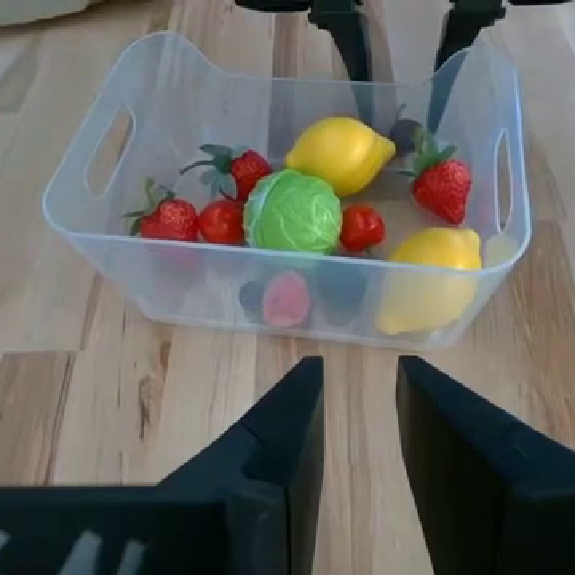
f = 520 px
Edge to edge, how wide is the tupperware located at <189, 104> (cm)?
20.0 centimeters
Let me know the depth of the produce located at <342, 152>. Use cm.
28.3 centimeters
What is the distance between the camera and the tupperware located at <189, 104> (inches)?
12.7 inches
